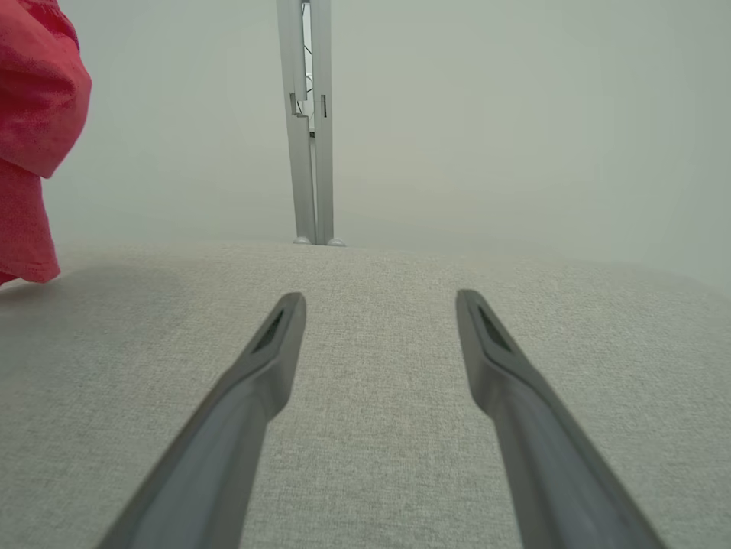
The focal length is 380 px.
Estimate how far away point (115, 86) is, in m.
0.643
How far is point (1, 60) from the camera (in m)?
0.196
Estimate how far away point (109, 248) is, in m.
0.414
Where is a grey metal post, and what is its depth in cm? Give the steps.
Location: (302, 153)
Endpoints: (286, 123), (332, 120)
Size in pixels = √((332 - 286)² + (123 - 120)²) = 46 px
True size ≈ 8.1 cm
Distance = focal length · true size / size in pixels = 380 · 8.1 / 46 = 66.9 cm
